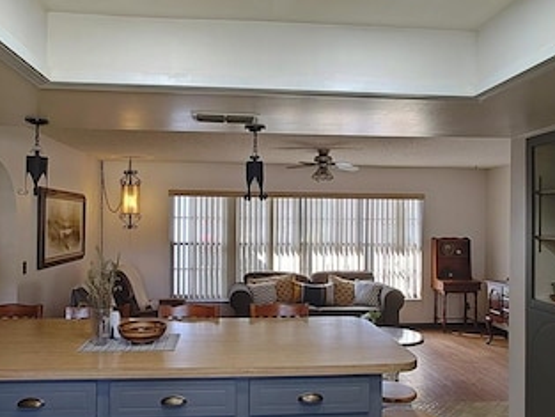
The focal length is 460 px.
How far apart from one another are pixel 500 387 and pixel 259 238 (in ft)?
11.8

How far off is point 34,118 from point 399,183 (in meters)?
5.55

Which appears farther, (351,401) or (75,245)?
(75,245)

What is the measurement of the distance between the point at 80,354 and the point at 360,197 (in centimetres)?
539

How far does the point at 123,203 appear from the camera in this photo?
6.29m

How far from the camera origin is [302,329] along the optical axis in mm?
2585

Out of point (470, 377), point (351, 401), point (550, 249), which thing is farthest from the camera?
point (470, 377)

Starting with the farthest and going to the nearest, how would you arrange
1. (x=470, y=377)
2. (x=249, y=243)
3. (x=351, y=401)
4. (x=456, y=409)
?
(x=249, y=243), (x=470, y=377), (x=456, y=409), (x=351, y=401)

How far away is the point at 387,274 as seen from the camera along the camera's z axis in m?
7.03

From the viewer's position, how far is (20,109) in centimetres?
234

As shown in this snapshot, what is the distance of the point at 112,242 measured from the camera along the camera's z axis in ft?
21.8

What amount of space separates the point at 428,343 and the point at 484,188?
8.81ft

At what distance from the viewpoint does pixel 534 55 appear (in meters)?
1.71

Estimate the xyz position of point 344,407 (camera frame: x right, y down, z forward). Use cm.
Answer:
(28, 84, 195)

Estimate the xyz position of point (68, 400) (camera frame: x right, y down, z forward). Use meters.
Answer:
(-0.85, 0.78, 1.84)

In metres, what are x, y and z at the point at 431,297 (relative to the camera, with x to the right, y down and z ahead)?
(2.35, 1.36, 7.11)

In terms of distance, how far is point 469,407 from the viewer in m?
3.98

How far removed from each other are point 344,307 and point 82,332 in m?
4.17

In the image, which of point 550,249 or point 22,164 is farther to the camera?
point 22,164

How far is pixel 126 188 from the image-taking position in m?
6.18

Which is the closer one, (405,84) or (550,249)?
(405,84)

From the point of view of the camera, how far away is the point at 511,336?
2986 mm

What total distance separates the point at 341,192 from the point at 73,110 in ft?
16.2
